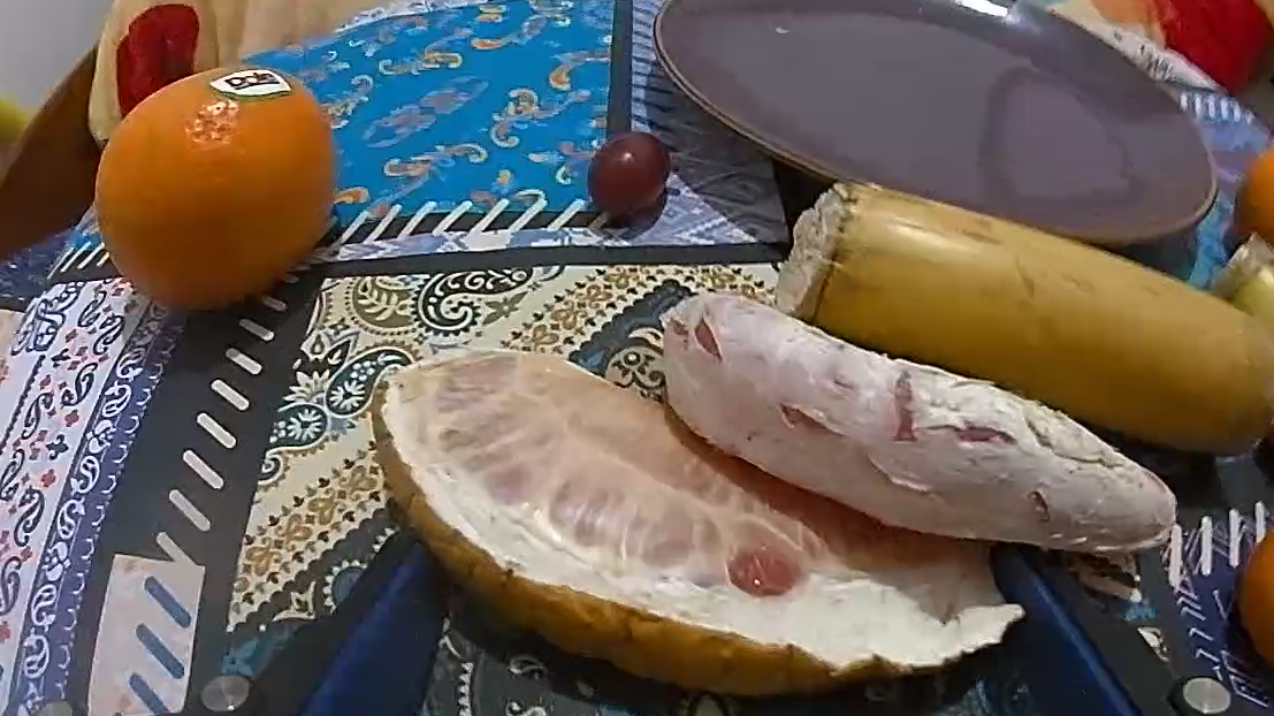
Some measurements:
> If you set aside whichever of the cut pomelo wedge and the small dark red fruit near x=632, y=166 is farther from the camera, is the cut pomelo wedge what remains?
Yes
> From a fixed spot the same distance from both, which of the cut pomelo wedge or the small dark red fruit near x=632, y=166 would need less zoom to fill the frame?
The cut pomelo wedge
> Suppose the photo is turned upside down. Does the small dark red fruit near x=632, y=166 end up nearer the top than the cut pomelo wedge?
No
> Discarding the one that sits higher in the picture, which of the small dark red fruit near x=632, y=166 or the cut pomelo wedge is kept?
The cut pomelo wedge
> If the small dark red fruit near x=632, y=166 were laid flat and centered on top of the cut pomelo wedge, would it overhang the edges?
No
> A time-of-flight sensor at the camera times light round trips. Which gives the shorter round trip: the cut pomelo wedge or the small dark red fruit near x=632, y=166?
The cut pomelo wedge
